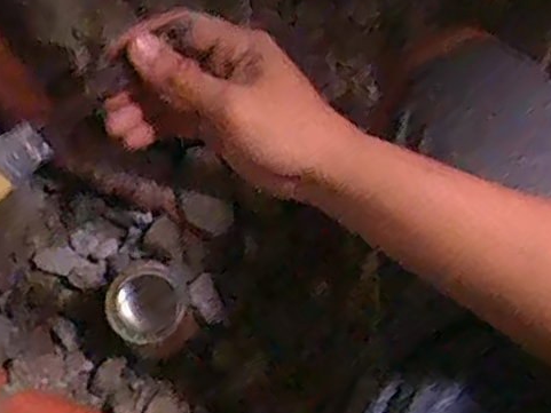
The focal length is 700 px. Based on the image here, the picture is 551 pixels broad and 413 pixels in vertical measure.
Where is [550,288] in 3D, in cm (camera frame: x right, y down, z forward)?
(15.0, 4.5, 38.2)

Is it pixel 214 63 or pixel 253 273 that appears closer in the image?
pixel 214 63

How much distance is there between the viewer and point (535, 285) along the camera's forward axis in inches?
15.20

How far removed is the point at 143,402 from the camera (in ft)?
2.556

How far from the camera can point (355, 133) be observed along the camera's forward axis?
40.7cm

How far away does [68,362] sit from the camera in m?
0.812

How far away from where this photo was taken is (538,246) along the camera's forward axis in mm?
378

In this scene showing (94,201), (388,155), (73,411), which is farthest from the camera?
(94,201)

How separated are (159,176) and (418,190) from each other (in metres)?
0.467

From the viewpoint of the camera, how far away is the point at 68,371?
2.644 ft

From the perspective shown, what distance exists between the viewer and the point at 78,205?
0.866 m

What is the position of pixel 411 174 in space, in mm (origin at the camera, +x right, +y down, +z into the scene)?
(77, -18, 397)

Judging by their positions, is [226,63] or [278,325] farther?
[278,325]

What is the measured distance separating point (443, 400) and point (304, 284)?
1.051ft

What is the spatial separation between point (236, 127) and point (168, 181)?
0.431 m

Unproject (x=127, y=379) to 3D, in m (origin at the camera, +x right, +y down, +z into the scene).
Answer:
(-0.167, 0.196, 0.792)

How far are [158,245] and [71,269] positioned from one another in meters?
0.108

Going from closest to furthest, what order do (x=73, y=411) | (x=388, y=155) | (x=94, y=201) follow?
(x=388, y=155), (x=73, y=411), (x=94, y=201)

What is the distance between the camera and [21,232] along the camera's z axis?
32.17 inches

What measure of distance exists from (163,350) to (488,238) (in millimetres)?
500

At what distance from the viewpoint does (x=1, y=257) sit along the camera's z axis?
2.666 feet

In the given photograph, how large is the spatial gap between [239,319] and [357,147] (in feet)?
1.457

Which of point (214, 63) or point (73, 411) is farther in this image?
point (73, 411)
